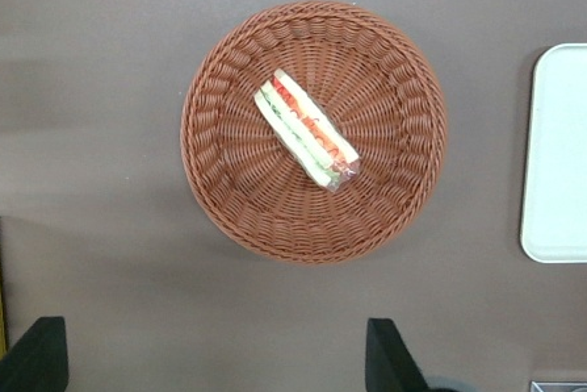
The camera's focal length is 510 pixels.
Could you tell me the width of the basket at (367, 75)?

29.0 cm

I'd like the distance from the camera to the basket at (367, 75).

58.9 cm

